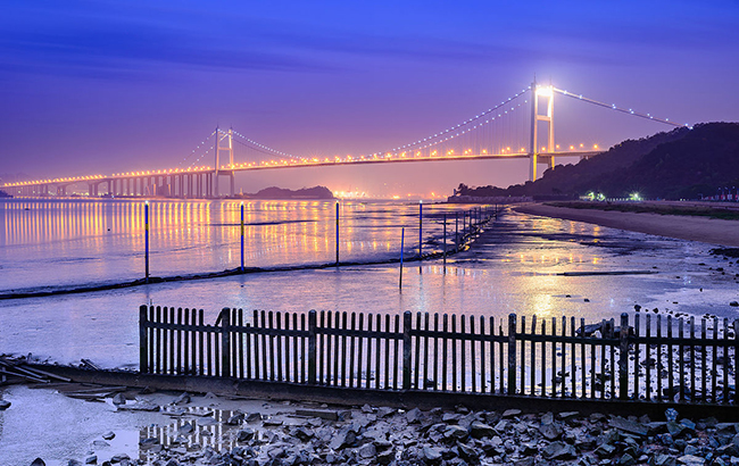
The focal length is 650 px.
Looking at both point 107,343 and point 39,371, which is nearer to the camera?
point 39,371

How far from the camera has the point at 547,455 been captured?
5977 millimetres

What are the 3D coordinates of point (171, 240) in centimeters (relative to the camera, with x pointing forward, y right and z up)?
(4291, -1317, -49)

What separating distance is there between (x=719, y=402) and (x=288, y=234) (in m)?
43.2

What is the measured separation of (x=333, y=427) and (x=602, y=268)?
16.9 metres

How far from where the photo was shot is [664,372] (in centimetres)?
832

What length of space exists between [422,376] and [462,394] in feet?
5.23

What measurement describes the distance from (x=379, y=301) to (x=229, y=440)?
837cm

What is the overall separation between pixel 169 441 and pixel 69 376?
106 inches

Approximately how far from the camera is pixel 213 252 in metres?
33.0

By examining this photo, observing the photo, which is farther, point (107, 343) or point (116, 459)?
point (107, 343)

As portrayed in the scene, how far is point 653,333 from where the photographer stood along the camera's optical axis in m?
11.4

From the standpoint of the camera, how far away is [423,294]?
52.0ft

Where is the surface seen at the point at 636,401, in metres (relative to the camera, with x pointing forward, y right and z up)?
(6.91, 2.85, -1.80)

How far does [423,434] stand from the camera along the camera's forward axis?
6520 millimetres

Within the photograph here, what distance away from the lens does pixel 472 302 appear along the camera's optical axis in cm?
1448

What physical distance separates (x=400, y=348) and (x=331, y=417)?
3271mm

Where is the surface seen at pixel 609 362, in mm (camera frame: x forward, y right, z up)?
(8977, 3339, -1792)

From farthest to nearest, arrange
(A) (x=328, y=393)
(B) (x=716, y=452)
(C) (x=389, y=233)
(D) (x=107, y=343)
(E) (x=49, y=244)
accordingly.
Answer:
(C) (x=389, y=233)
(E) (x=49, y=244)
(D) (x=107, y=343)
(A) (x=328, y=393)
(B) (x=716, y=452)

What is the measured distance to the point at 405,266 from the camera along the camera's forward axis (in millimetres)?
23031

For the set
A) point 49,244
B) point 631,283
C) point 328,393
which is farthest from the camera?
point 49,244

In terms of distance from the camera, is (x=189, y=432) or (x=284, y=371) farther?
(x=284, y=371)

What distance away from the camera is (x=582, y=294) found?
612 inches
